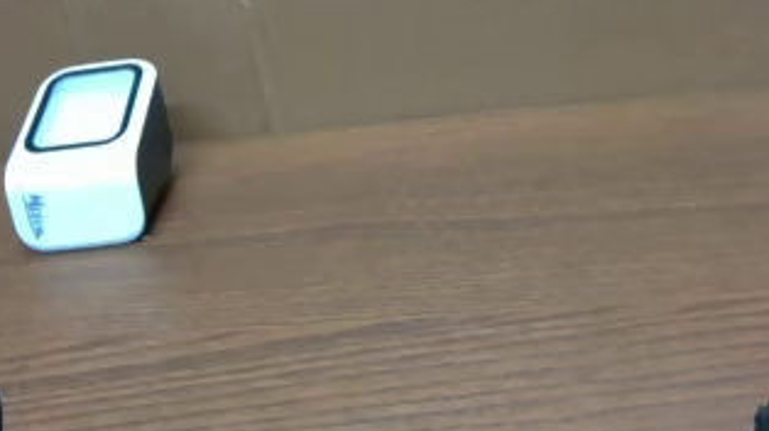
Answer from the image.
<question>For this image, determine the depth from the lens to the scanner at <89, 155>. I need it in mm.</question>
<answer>508</answer>
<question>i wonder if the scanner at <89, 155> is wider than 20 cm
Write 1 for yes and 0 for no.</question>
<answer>0</answer>
